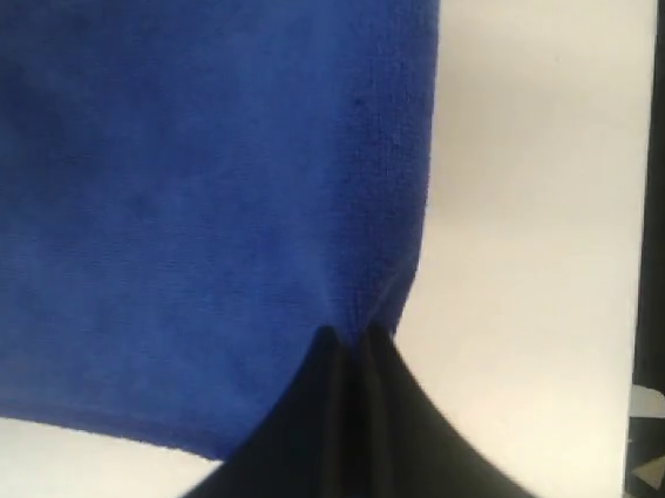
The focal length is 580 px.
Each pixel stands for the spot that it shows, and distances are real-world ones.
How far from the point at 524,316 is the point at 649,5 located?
0.142 metres

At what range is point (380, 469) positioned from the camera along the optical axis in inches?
2.80

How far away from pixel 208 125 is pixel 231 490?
0.506ft

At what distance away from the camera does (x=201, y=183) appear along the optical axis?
202mm

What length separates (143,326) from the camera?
20.3cm

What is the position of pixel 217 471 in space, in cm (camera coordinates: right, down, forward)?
(-1.4, 2.7, 7.2)

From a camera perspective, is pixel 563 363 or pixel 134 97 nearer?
pixel 134 97

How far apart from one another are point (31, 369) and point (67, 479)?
3.9cm

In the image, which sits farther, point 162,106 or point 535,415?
point 535,415

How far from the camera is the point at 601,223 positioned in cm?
23.7

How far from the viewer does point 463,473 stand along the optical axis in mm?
70

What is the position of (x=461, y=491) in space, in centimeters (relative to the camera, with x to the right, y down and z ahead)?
(1.4, 2.7, 6.6)

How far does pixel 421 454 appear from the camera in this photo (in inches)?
2.91

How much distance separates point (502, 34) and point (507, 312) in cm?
10.9

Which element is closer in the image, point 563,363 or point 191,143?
point 191,143

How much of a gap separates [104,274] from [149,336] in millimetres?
26

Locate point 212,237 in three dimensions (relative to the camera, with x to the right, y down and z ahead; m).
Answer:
(-0.042, -0.004, 0.204)

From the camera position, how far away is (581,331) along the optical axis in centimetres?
23.6

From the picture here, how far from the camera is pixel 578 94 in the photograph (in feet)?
0.759

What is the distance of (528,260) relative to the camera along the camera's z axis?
228 millimetres

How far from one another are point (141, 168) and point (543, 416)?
18.1 centimetres
